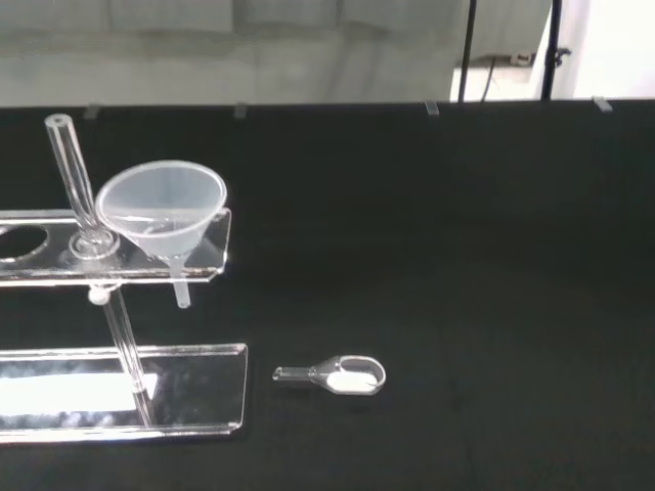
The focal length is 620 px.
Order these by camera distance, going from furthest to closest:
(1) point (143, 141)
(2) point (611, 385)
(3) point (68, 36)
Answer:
(3) point (68, 36) > (1) point (143, 141) > (2) point (611, 385)

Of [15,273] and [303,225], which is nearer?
[15,273]

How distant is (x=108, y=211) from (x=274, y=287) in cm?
27.0

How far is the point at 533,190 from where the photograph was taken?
852 mm

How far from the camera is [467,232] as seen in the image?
2.558 ft

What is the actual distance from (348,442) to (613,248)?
1.392 feet

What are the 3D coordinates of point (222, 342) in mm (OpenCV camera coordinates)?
(-109, 98, 637)

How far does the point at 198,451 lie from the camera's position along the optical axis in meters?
0.54

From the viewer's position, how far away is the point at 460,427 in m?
0.57

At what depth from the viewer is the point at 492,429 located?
566 mm

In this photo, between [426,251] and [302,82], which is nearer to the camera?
[426,251]

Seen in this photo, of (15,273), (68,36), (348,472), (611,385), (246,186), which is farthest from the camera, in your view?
(68,36)

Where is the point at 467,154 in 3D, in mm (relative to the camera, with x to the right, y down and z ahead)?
(201, -135, 920)

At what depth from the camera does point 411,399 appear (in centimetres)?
58.7

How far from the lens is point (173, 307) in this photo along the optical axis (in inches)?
26.51

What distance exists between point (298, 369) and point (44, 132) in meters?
0.60

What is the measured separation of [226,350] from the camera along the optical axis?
0.63 metres

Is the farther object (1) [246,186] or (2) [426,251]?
(1) [246,186]

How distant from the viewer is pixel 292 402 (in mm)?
583

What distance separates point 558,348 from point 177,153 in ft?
1.90

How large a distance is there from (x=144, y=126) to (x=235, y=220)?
11.16 inches

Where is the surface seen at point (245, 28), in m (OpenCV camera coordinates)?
(-0.182, -0.468, 1.343)

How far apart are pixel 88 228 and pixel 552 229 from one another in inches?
22.08
